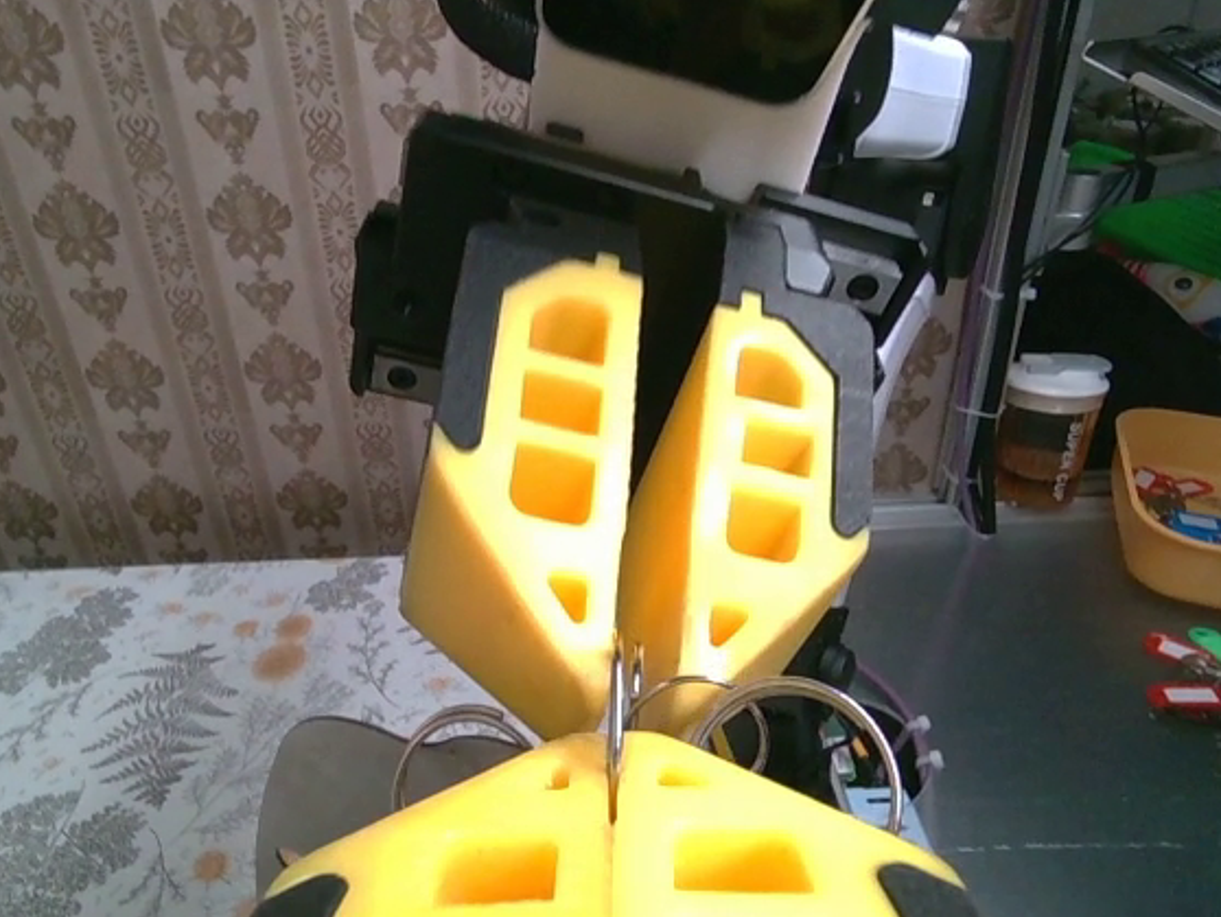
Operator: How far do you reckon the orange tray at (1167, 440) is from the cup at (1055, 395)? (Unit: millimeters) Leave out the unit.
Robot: 181
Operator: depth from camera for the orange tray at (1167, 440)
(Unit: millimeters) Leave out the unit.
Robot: 833
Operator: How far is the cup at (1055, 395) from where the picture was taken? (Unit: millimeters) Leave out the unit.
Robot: 751
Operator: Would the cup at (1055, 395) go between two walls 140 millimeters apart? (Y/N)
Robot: Y
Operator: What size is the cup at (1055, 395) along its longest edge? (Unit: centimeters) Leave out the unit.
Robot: 14.5
